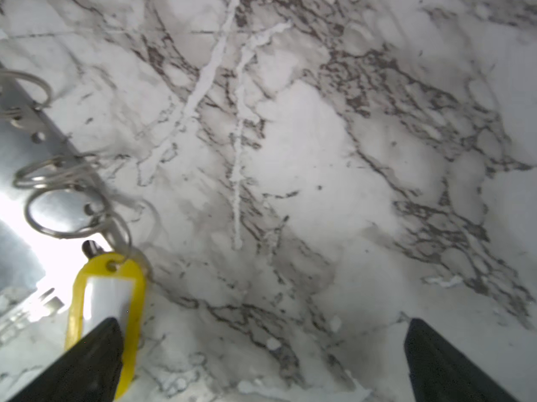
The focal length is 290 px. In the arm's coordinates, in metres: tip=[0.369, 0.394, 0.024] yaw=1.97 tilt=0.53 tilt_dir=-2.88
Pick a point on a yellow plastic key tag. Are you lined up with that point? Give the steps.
Yellow plastic key tag: pixel (109, 283)
Going straight down, the gripper lands at: (261, 324)
Offset right in the picture ≈ -0.051 m
Offset up in the picture ≈ 0.015 m
Picture right, in the arm's axes = (cos(yaw), sin(yaw)) = (cos(1.97), sin(1.97)) = (-0.389, 0.921)
Picture up, in the arm's axes = (-sin(yaw), cos(yaw)) = (-0.921, -0.389)
Move = offset right × picture right + offset up × picture up = -0.051 × (-0.389, 0.921) + 0.015 × (-0.921, -0.389) = (0.006, -0.053) m
Target = tip + move = (0.369, 0.394) + (0.006, -0.053) = (0.375, 0.341) m
Length of the move = √(0.006² + (-0.053)²) = 0.053 m
Lined up (within 0.02 m)? 0.053 ≥ 0.02, so no
